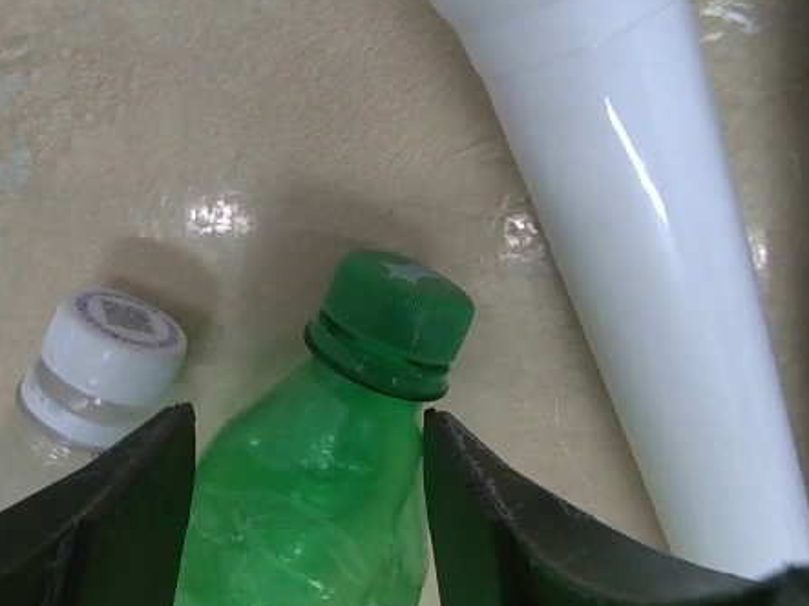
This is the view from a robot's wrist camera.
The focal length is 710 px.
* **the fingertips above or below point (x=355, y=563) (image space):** above
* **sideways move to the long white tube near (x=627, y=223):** 0.056 metres to the right
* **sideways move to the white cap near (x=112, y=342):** 0.040 metres to the left
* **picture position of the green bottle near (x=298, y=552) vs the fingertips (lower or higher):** lower
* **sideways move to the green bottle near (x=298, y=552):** 0.001 metres to the left
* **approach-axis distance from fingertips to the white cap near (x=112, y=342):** 0.012 metres
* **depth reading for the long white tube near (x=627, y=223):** 0.122 metres
